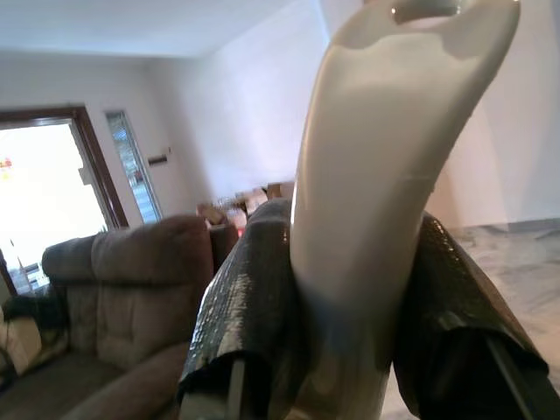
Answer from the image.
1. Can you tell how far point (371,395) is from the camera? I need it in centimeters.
about 7.1cm
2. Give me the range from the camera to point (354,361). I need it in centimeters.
about 6.5cm
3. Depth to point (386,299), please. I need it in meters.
about 0.060m
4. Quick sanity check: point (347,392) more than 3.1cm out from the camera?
yes
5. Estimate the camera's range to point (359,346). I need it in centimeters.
about 6.4cm
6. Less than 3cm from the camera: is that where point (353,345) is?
no
